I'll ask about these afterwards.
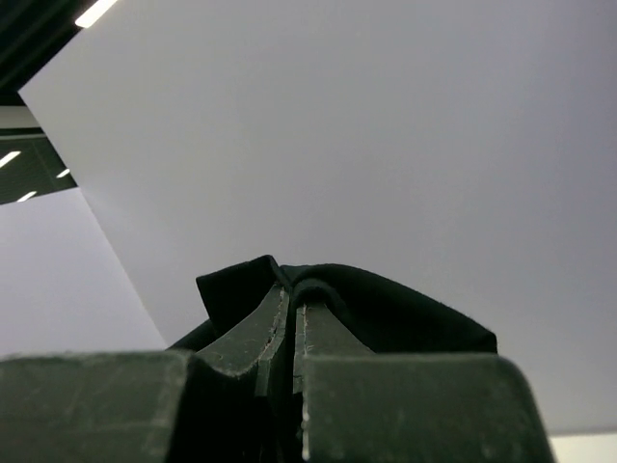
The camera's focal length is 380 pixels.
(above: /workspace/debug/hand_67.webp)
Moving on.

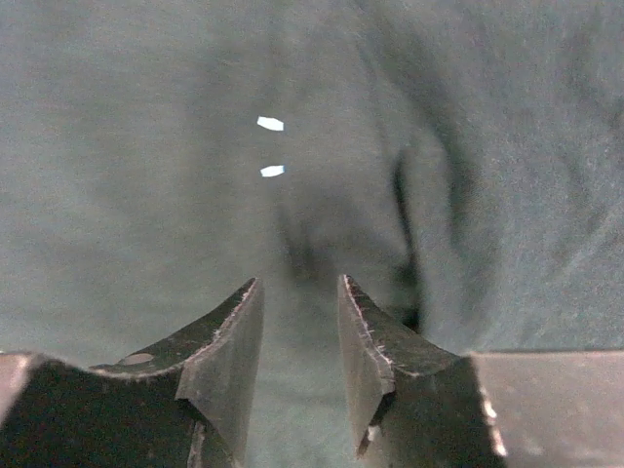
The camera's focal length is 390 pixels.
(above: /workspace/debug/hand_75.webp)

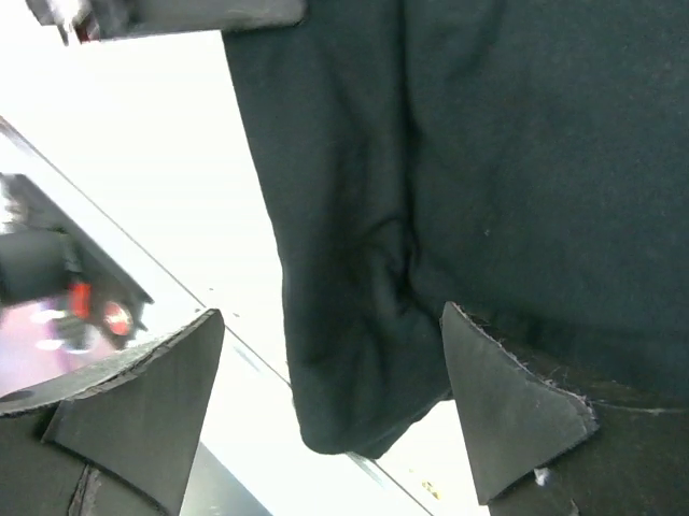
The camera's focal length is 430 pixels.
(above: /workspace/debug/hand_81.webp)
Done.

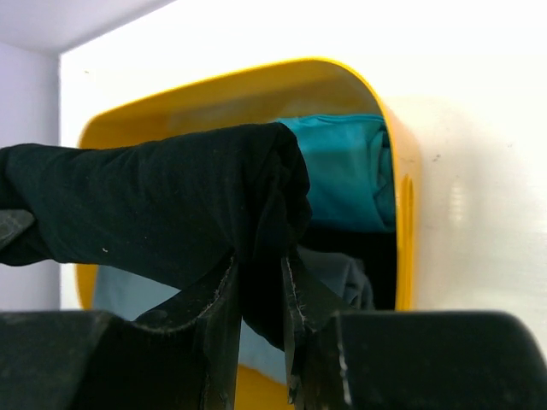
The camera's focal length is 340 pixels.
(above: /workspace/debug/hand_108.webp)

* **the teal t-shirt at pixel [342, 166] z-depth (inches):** 9
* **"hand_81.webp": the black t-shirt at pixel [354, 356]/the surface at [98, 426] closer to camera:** surface at [98, 426]
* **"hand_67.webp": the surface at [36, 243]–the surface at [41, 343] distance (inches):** 9
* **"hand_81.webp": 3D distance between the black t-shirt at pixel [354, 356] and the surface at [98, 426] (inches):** 6
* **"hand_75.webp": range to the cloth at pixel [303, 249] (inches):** 7
